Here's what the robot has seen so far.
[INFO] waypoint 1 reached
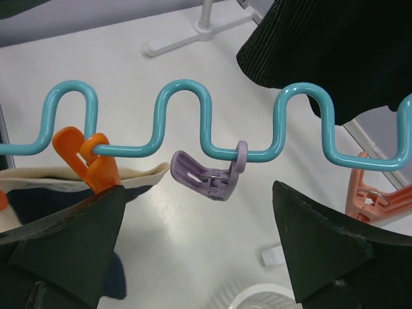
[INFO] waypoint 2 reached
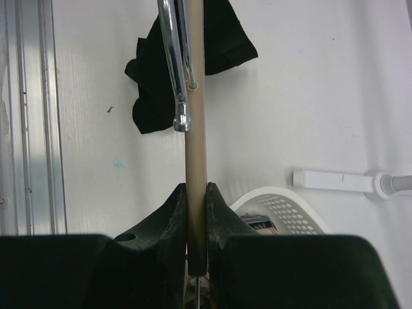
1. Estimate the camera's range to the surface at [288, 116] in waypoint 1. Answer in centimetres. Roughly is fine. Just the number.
62
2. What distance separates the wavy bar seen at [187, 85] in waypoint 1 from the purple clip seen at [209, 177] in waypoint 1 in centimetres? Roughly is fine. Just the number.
4
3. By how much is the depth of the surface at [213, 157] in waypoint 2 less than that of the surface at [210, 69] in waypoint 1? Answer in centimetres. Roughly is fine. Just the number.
24
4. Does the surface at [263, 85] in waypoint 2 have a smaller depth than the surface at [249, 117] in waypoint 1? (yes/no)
yes
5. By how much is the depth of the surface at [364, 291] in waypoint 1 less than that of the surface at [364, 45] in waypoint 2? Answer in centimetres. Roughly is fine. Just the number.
45
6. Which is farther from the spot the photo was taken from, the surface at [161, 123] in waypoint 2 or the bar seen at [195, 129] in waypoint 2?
surface at [161, 123] in waypoint 2
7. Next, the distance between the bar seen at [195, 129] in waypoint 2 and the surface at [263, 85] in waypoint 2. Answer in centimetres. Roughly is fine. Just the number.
36
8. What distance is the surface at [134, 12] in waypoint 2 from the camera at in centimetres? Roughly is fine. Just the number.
41
